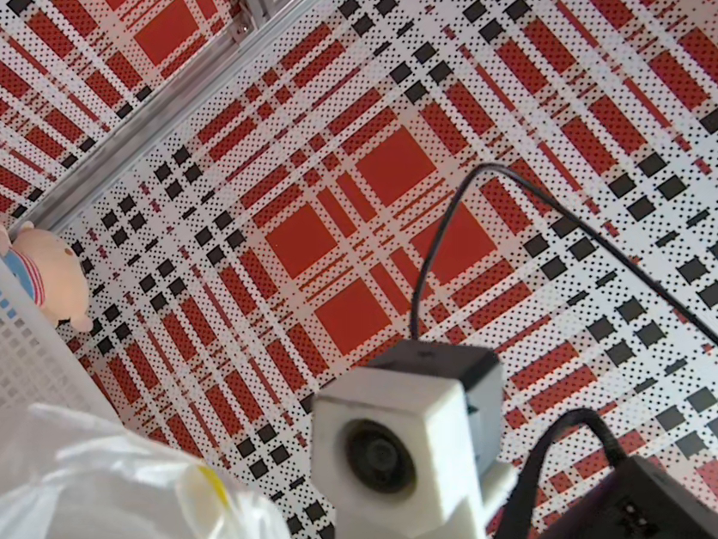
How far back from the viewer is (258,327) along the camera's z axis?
30.03 inches

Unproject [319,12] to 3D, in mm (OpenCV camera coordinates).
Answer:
(-62, -310, 824)

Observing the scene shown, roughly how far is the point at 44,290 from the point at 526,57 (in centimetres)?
61.8

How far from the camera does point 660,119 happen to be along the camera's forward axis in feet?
2.560

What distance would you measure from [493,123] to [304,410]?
0.391 metres

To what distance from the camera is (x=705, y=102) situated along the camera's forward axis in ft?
2.560

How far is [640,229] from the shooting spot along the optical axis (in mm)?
762

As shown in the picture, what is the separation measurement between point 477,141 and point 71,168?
52.9 cm

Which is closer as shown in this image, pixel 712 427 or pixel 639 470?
pixel 639 470

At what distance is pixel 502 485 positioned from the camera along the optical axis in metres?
0.157

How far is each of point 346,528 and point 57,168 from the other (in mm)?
744

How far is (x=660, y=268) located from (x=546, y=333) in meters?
0.125

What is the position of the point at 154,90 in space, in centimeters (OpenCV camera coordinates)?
(-27.9, -22.9, 78.0)

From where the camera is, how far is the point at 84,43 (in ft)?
2.099

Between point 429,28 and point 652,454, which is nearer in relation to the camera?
point 652,454

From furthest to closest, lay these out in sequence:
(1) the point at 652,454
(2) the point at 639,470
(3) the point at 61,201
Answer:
(3) the point at 61,201
(1) the point at 652,454
(2) the point at 639,470

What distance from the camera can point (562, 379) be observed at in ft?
2.423

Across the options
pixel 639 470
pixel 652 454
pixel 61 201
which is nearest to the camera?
pixel 639 470

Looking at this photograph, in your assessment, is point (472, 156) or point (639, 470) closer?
point (639, 470)

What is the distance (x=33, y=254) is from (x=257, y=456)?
371 millimetres

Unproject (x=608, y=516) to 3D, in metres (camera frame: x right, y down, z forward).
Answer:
(0.080, 0.079, 0.219)

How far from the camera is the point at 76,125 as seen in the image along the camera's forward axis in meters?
0.724

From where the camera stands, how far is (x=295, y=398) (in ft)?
2.449
